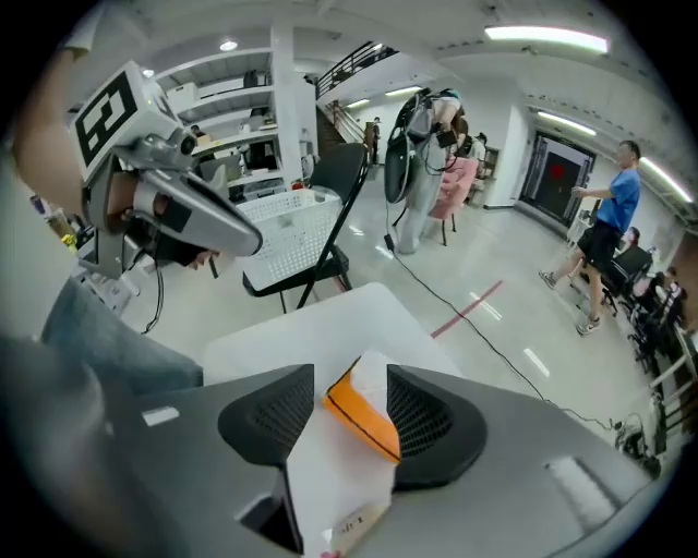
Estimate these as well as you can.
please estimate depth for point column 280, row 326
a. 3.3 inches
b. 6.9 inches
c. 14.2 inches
c.
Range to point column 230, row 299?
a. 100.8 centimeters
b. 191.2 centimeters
a.
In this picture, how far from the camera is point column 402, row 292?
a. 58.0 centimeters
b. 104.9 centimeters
b.
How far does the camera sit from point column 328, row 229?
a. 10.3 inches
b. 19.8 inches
b.
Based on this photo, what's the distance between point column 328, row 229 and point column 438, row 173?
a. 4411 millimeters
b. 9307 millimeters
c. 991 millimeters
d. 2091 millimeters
c.
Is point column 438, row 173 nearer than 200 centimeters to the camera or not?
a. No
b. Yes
b.
